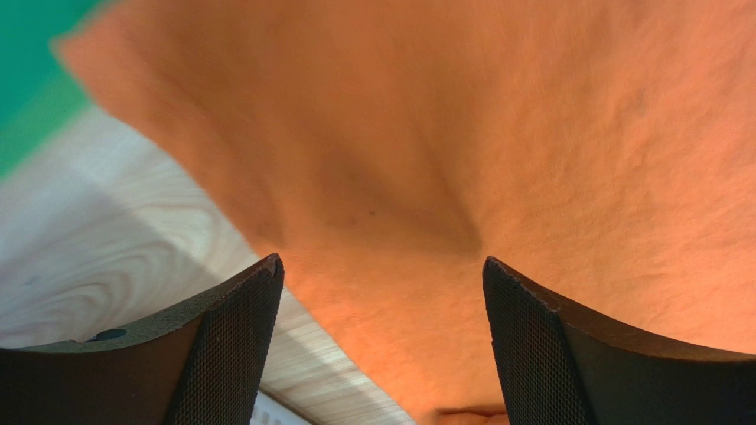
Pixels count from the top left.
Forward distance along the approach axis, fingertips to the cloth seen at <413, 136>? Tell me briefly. 2.2 centimetres or so.
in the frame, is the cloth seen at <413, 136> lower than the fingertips No.
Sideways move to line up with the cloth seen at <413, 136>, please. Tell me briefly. It comes to 1.1 centimetres to the right.
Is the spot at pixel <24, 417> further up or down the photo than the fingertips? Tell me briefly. In the photo, the spot at pixel <24, 417> appears further down.
